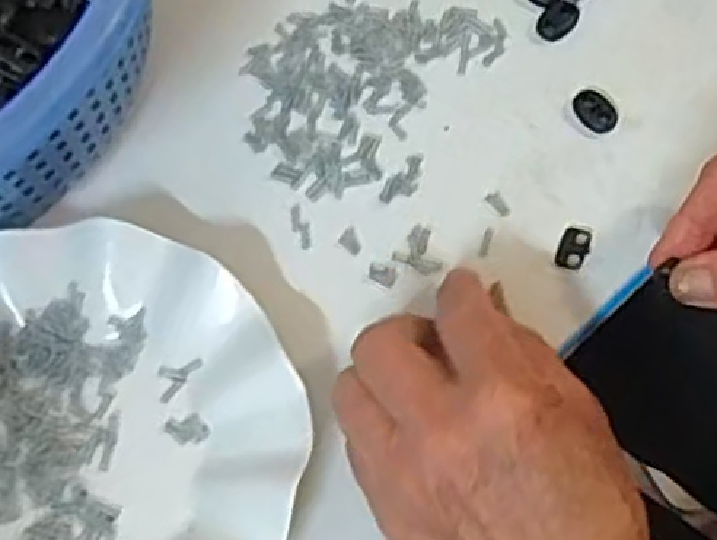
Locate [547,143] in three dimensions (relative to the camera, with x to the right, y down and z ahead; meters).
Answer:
(0.082, -0.055, 0.419)

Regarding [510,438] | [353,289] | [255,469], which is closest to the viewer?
[510,438]

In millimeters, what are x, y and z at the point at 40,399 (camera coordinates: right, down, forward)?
(-125, 50, 401)

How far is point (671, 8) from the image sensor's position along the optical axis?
17.22 inches

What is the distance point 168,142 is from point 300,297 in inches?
3.74

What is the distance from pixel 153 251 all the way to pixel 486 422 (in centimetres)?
16.4

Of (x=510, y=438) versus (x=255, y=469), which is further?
(x=255, y=469)

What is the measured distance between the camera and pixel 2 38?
1.249 feet

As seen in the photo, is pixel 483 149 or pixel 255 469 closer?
pixel 255 469

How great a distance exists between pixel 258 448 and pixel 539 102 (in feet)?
0.63

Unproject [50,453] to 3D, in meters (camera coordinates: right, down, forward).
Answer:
(-0.118, 0.070, 0.393)

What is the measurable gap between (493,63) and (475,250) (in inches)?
3.60

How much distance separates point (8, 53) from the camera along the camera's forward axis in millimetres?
379

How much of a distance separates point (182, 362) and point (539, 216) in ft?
0.52

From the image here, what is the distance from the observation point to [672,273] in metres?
0.36

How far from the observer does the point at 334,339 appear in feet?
1.31

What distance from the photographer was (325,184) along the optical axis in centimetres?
42.4

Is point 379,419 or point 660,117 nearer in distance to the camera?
point 379,419

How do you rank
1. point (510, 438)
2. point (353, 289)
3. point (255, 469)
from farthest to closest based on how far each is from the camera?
point (353, 289) → point (255, 469) → point (510, 438)

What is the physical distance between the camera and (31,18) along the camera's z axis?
1.268ft

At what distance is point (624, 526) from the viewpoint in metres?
0.32

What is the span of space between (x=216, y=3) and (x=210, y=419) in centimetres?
19.7

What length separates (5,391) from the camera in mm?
403
